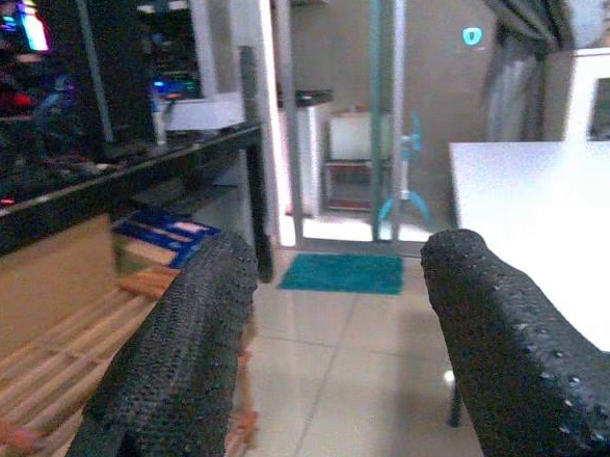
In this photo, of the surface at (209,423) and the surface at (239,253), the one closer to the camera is the surface at (209,423).
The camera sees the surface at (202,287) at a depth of eight centimetres.
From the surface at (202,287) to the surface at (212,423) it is two centimetres.
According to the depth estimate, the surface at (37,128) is eighty-seven centimetres from the camera.
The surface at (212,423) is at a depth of seven centimetres.
